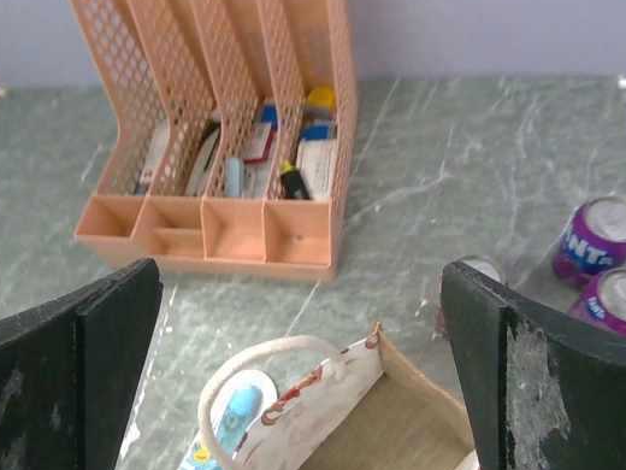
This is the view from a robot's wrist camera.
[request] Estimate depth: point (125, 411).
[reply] 12.6 centimeters
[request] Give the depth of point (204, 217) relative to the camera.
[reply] 59.2 centimeters
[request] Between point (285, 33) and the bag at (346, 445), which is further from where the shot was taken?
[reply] Point (285, 33)
